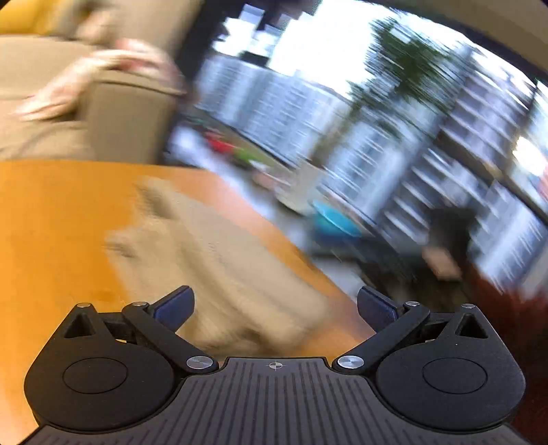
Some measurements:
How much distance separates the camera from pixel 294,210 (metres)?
2.091 m

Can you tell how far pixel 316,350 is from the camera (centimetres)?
23.9 cm

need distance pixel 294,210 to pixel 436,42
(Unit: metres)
2.073 m

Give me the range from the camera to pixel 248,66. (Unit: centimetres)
285.2 cm

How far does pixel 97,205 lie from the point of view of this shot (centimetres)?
26.0 cm

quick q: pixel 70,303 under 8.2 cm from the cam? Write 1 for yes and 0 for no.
0

